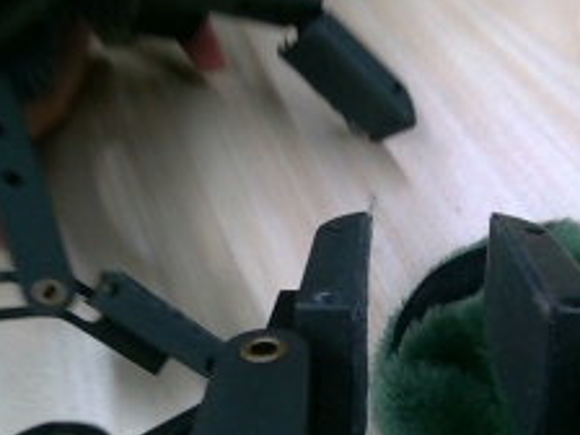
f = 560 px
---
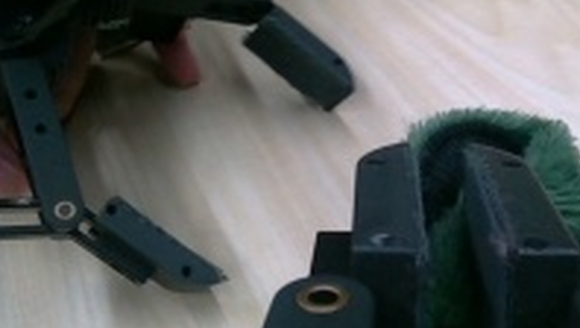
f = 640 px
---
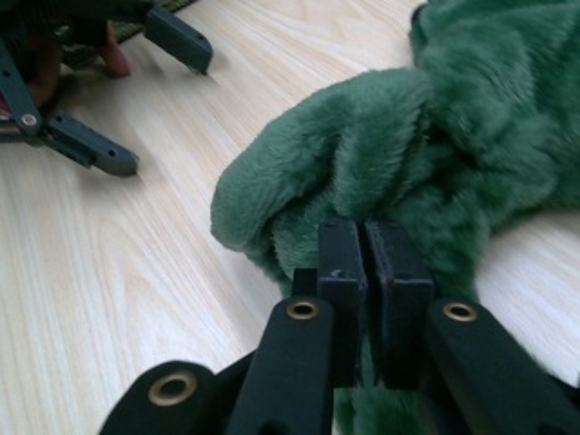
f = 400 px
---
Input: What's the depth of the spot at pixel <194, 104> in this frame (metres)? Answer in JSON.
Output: {"result_m": 0.241}
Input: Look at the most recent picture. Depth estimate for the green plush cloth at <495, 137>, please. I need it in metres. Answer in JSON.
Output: {"result_m": 0.124}
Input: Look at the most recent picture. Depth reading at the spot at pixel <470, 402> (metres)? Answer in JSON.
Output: {"result_m": 0.050}
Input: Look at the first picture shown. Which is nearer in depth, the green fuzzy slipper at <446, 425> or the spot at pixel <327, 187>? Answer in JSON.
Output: {"result": "green fuzzy slipper at <446, 425>"}
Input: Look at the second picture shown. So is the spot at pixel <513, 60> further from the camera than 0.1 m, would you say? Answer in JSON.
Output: {"result": true}
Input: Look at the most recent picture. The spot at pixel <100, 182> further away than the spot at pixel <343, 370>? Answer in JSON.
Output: {"result": true}
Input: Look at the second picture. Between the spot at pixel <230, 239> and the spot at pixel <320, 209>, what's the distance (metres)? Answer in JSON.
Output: {"result_m": 0.032}
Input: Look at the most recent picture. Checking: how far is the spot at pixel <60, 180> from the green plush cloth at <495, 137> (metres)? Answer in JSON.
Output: {"result_m": 0.229}
